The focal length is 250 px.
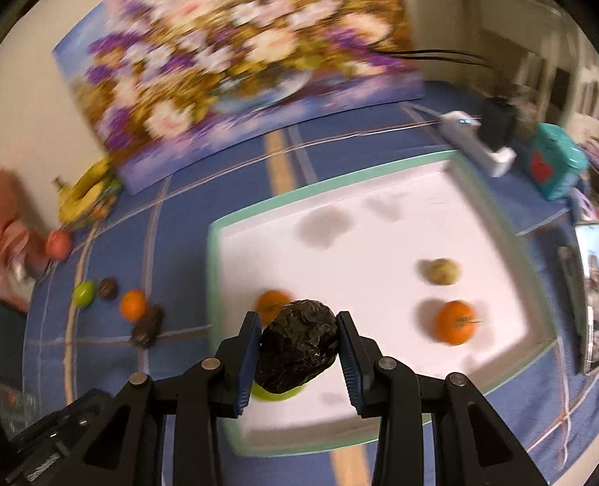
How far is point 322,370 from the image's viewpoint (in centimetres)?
10.2

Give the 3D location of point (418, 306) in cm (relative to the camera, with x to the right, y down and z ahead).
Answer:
(10.3, 5.3, 18.6)

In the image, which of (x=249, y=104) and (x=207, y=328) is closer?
(x=207, y=328)

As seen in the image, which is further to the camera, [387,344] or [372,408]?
[387,344]

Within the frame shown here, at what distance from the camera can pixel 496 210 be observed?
18.7 cm

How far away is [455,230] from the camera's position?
0.693ft

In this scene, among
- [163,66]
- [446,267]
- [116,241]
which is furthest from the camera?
[116,241]

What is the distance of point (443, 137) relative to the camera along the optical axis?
0.292 m

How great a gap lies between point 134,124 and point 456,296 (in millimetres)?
511

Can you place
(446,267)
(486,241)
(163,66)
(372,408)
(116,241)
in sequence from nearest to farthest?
(372,408), (446,267), (486,241), (163,66), (116,241)

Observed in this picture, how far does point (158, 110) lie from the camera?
0.310 meters

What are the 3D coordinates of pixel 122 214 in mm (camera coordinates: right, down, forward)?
(-341, -61, 380)

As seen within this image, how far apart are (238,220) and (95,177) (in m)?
0.380

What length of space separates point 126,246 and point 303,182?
0.296 meters

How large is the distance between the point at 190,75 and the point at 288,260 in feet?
1.063

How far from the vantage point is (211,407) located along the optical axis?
55mm

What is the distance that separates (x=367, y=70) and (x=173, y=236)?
0.394 m

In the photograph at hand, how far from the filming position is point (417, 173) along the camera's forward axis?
0.248m

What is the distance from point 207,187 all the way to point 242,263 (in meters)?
0.154

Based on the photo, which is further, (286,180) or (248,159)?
(248,159)

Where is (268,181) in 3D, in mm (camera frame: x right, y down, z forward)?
(-39, -79, 302)

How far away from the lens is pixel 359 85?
0.333m

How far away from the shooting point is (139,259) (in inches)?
11.77
